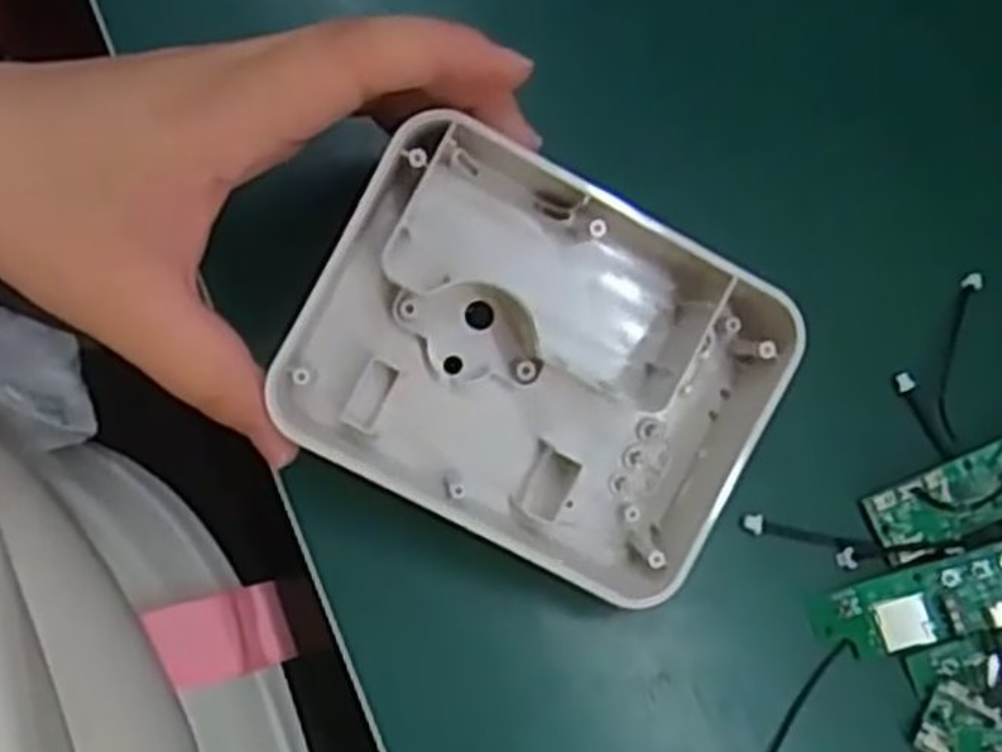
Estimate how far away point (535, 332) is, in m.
0.29
